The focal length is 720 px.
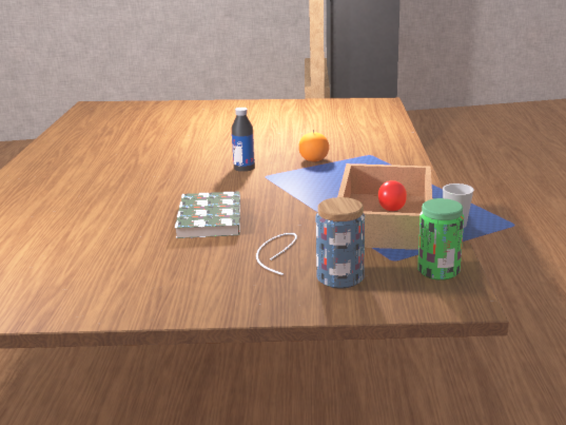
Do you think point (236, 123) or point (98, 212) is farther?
point (236, 123)

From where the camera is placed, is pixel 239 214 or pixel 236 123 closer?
pixel 239 214

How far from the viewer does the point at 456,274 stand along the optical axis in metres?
1.337

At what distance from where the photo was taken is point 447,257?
1.310 meters

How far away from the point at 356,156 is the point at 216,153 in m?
0.395

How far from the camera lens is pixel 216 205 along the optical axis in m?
1.646

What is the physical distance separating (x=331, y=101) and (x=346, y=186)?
1.026 metres

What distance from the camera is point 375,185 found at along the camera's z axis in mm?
1722

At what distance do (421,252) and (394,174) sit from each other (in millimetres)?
403

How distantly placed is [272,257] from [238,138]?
535 mm

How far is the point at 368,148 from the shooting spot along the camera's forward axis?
2073mm

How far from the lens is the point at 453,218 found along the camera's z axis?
1.286m

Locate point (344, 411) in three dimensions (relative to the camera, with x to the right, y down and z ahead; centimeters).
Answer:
(16.3, 53.3, 192.6)

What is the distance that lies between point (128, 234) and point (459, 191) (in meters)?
0.719

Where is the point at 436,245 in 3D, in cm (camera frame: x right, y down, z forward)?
(28.0, 5.9, 130.3)

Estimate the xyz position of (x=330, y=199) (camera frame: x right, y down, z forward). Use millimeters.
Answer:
(87, -23, 1323)

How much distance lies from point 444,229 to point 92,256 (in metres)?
0.699

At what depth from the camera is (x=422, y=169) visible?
168.7cm

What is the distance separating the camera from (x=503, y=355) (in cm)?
212.6

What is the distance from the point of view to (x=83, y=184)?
6.123 ft
